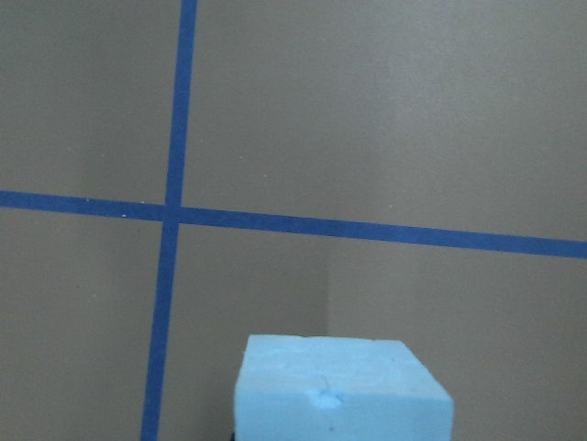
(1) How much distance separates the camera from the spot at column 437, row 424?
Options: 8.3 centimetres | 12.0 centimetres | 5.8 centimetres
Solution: 12.0 centimetres
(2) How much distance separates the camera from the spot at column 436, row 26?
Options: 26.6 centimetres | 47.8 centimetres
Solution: 26.6 centimetres
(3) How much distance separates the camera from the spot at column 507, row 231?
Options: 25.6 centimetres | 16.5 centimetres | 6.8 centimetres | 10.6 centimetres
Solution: 25.6 centimetres
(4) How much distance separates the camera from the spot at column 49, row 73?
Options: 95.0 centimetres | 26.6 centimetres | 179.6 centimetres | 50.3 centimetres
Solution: 26.6 centimetres
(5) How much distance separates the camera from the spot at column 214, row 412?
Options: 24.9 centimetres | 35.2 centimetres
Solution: 24.9 centimetres
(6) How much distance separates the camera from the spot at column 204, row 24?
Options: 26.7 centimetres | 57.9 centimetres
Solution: 26.7 centimetres
